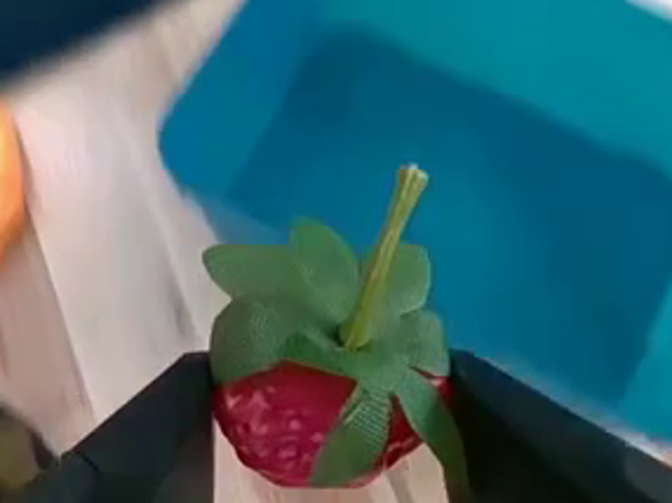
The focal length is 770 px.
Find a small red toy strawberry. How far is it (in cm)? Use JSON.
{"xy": [330, 346], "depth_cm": 9.5}
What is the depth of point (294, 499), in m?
0.263
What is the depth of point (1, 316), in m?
0.284
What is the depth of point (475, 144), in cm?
29.9
